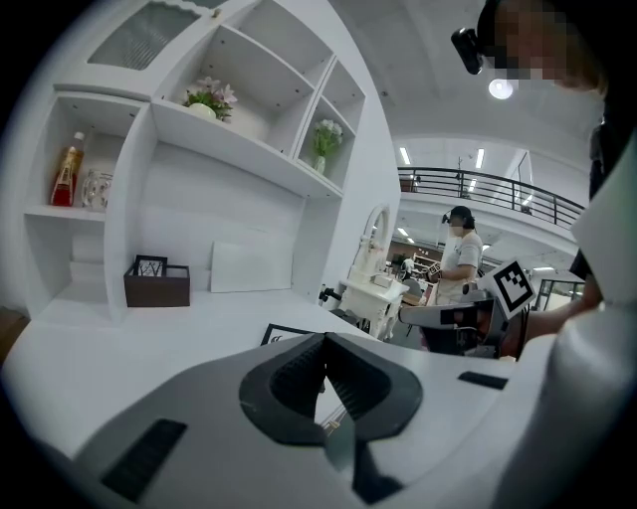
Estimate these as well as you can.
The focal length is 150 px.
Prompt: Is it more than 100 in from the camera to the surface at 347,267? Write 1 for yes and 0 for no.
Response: 0

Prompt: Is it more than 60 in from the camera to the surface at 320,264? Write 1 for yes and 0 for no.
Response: 0

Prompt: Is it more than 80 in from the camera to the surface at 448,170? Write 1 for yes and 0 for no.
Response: 1

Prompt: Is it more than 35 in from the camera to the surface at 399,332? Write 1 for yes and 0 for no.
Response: 1

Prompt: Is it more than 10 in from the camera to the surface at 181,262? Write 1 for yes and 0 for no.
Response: 1

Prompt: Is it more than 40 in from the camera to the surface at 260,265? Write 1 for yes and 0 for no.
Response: 0

